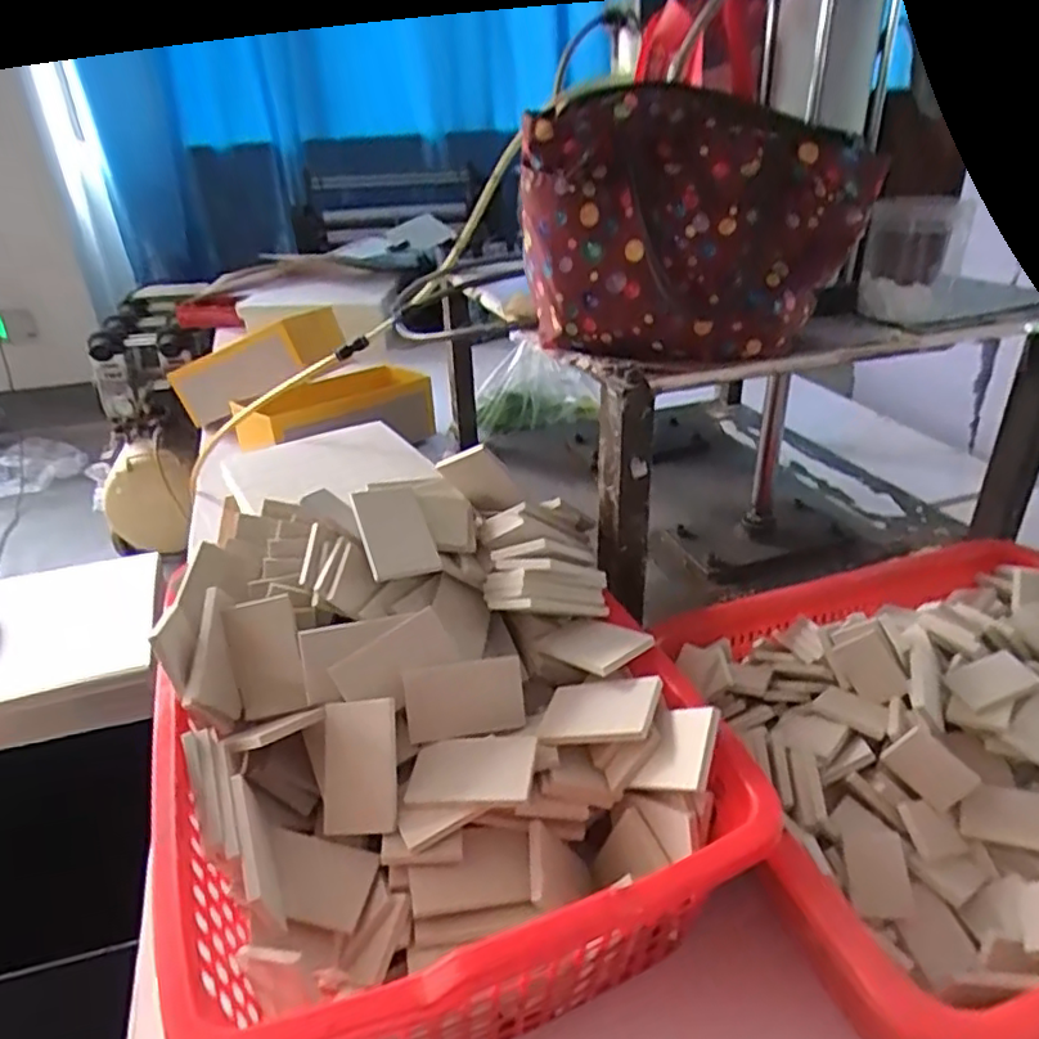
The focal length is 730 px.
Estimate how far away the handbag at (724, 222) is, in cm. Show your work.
Edges: (518, 185), (882, 185)
True size ≈ 28.8 cm
Size in pixels = 882 - 518 = 364 px
Depth = focal length × true size / size in pixels = 730 × 28.8 / 364 = 57.8 cm
